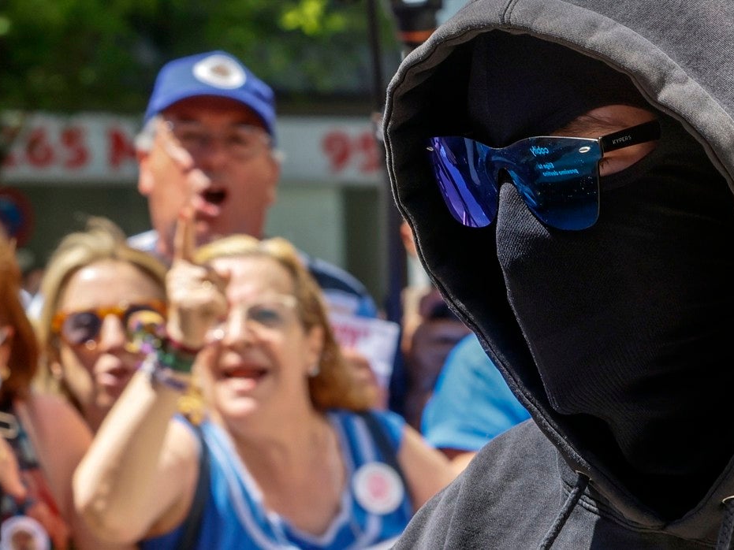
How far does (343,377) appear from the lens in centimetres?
369

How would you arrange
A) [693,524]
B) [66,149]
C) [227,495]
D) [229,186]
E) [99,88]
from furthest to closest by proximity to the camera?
1. [66,149]
2. [99,88]
3. [229,186]
4. [227,495]
5. [693,524]

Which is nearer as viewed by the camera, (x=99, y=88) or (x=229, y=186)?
(x=229, y=186)

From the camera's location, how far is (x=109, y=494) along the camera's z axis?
3020 millimetres

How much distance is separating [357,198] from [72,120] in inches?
161

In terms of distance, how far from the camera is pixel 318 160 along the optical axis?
15.9 metres

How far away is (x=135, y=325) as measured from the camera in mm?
3669

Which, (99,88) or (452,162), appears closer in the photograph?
(452,162)

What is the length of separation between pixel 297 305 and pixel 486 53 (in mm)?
2126

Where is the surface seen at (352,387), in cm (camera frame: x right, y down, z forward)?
(-4, 34, 371)

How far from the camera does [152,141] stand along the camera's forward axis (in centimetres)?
451

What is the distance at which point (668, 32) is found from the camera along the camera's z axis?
138cm

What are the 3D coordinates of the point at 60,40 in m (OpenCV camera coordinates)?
(-2.66, -2.04, 10.53)

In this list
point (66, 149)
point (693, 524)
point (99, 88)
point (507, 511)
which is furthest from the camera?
point (66, 149)

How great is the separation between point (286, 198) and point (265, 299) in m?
12.8

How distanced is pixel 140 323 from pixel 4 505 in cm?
79

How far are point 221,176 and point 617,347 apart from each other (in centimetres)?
301

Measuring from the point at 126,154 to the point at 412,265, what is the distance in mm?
6280

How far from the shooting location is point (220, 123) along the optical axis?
451 cm

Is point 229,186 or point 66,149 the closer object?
point 229,186

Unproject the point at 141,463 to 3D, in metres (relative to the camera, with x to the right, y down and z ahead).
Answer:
(-0.56, 0.47, 3.02)

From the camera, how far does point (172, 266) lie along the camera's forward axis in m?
3.87

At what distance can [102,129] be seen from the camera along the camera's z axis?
15288 mm
